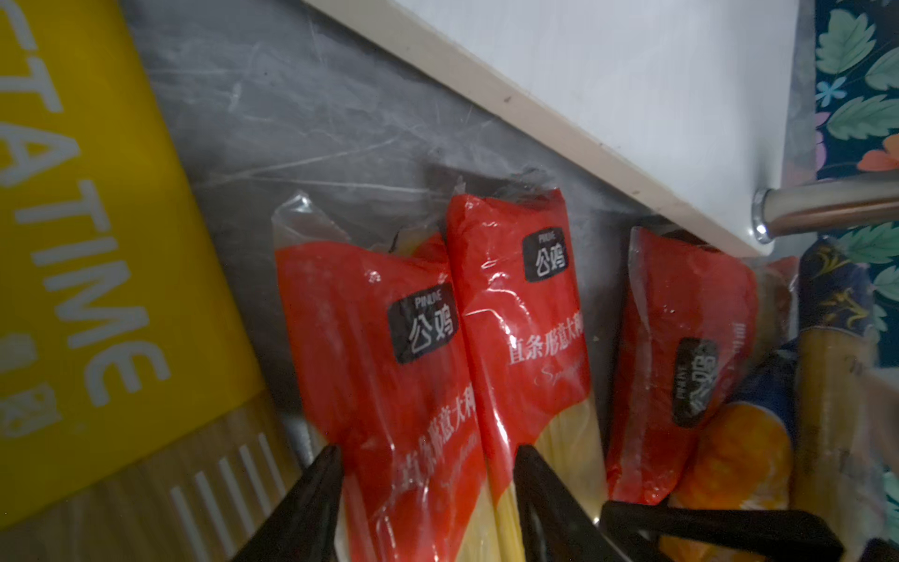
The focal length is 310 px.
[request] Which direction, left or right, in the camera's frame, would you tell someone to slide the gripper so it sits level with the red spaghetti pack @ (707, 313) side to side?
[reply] right
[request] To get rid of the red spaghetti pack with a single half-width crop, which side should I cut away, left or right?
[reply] right
